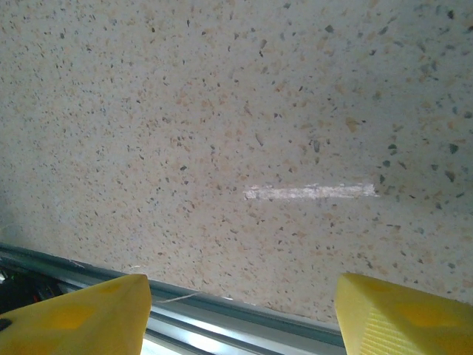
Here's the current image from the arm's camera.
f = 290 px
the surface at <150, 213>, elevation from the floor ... 0.0 inches
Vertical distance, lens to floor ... 4.5 inches
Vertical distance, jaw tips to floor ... 2.2 inches
